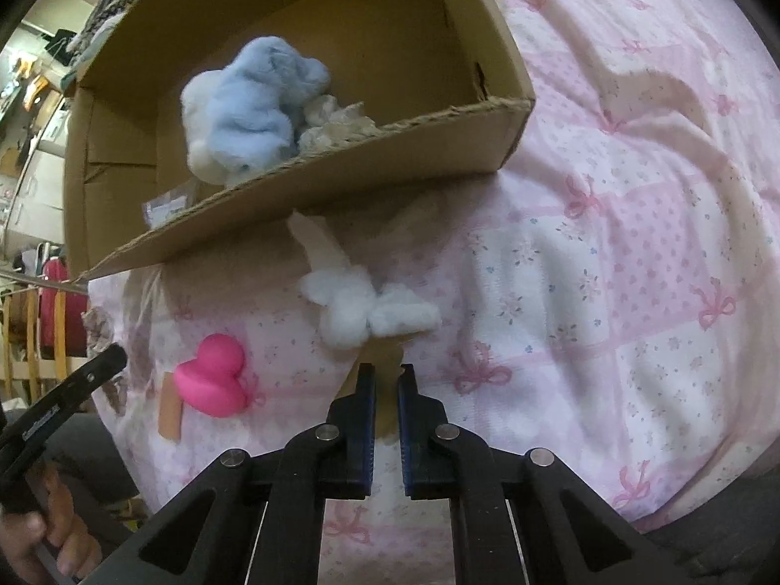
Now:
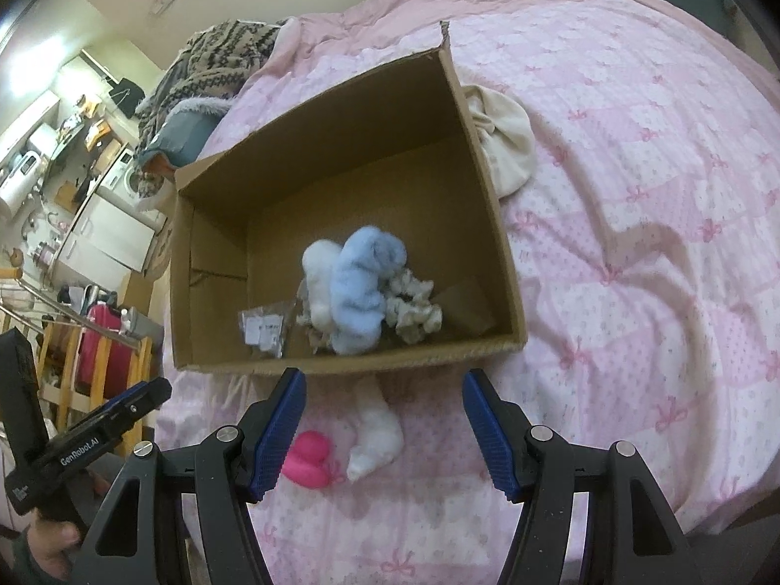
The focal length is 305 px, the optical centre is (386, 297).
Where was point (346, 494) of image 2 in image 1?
[268, 422]
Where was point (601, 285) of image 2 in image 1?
[602, 133]
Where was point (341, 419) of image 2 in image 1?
[258, 312]
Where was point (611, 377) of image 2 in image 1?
[641, 238]
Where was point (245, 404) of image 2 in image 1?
[155, 317]
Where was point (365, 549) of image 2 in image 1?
hidden
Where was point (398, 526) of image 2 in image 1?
hidden
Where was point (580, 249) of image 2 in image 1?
[570, 89]
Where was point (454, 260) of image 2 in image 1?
[398, 82]
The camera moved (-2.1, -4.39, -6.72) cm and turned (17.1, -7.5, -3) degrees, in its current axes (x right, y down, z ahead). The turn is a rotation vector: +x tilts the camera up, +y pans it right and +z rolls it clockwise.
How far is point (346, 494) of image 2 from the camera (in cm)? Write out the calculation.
Match in image 1: (268, 422)
Lens distortion: too large to triangulate
Depth ≈ 20.0 cm
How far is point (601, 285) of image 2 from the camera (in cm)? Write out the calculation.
Match in image 1: (602, 133)
Lens distortion: too large to triangulate
Depth ≈ 19.5 cm
